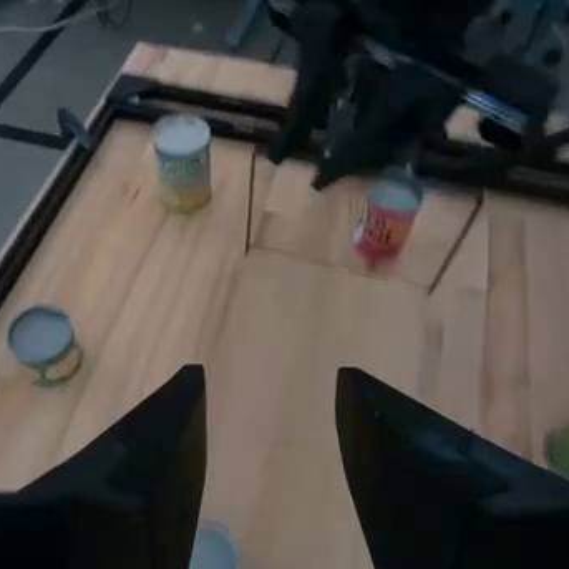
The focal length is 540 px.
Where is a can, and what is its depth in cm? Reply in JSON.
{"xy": [183, 130], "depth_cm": 62.0}
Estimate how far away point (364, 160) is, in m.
0.302
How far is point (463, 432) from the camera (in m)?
0.076
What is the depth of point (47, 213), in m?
0.669
